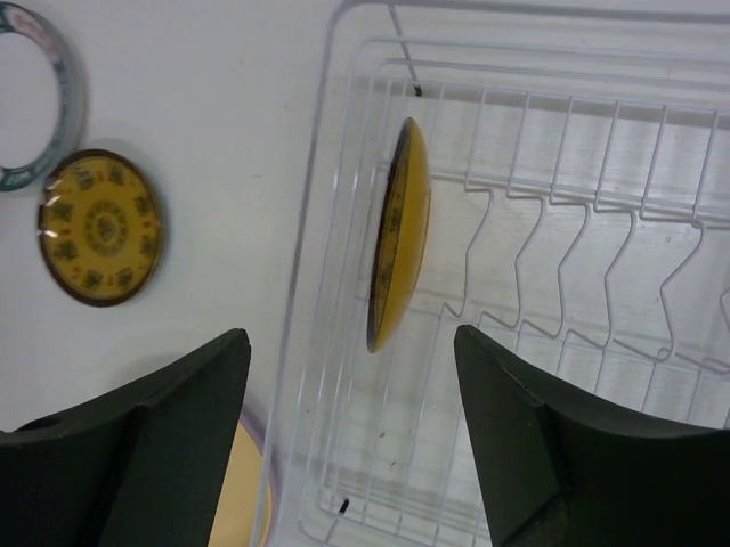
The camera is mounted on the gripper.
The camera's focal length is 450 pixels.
### Pixel (713, 226) and pixel (184, 513): which one is nearer to the camera?
pixel (184, 513)

### Of pixel (564, 504) and pixel (331, 486), which sits deeper in the scene?
pixel (331, 486)

### How far is pixel (205, 373) from where the picture was taken? Use centimetres.
approximately 10.7 cm

### How far does pixel (414, 84) lie from the point of view of this shot? Use centimetres.
approximately 35.6 cm

### From this vantage point, how far off is pixel (492, 27)? Use centimetres.
approximately 33.8 cm

